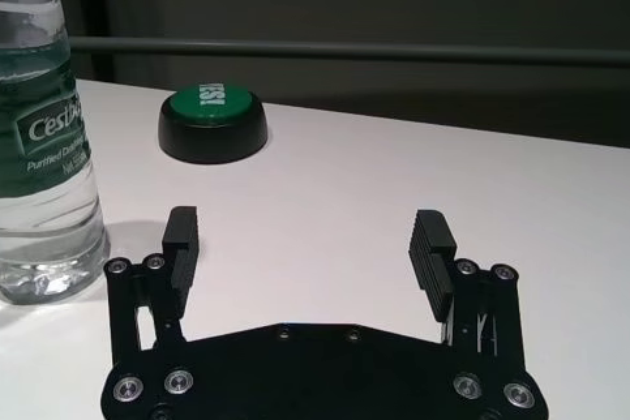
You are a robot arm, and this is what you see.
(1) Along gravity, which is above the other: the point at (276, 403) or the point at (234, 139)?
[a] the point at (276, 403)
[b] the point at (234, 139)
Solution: a
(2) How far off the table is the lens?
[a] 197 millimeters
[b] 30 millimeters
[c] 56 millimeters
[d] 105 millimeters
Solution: a
